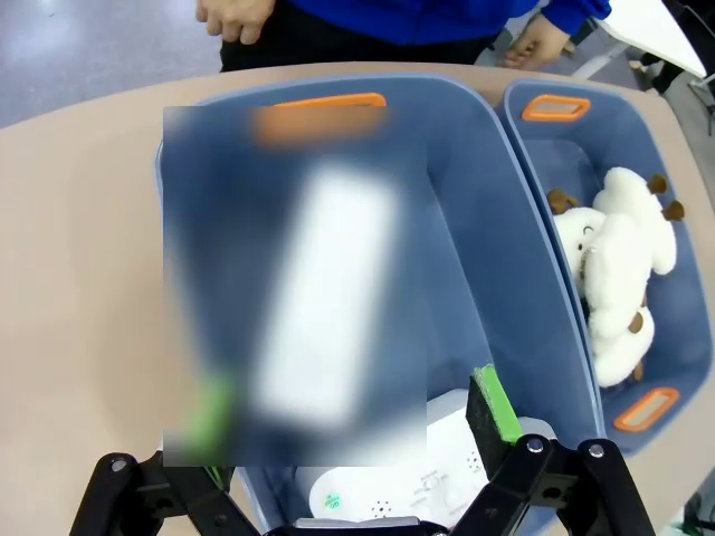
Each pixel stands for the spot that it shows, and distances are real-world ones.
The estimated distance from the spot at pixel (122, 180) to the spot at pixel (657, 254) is 436 mm.
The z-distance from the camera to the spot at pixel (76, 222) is 231 mm.
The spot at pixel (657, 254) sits 290 mm from the camera.
